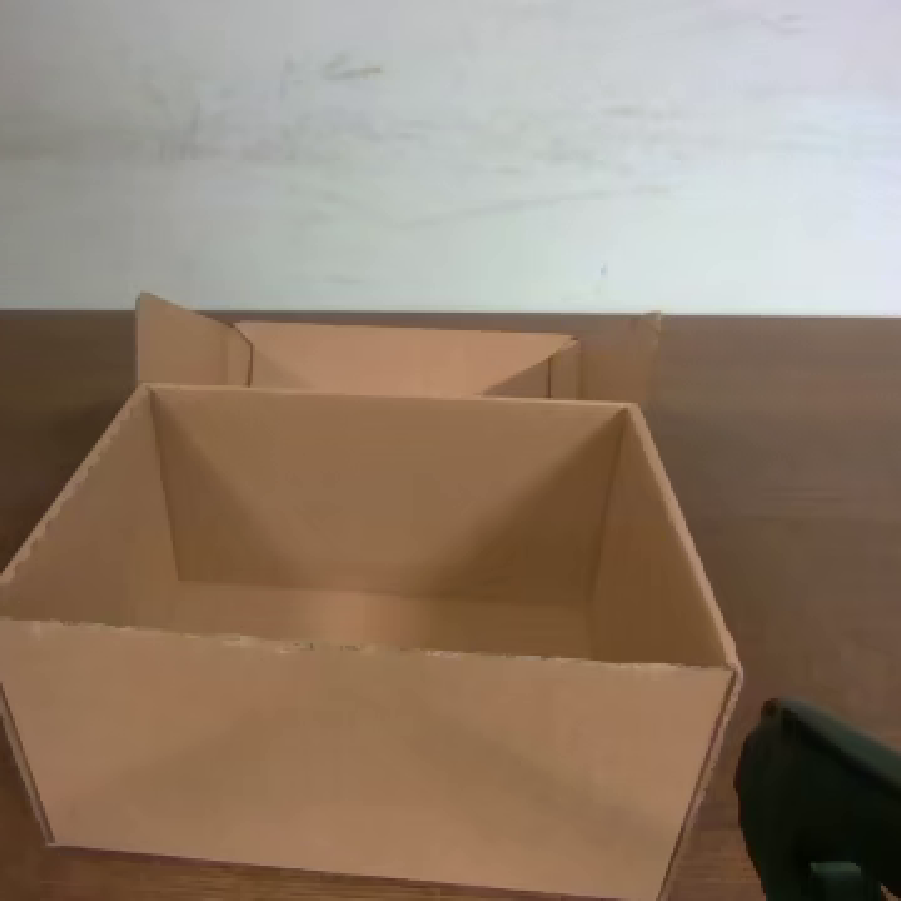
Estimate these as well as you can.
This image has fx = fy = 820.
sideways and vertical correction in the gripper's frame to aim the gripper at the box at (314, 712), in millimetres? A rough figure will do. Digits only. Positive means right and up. -12, -84
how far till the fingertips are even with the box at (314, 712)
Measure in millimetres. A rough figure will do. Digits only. 92
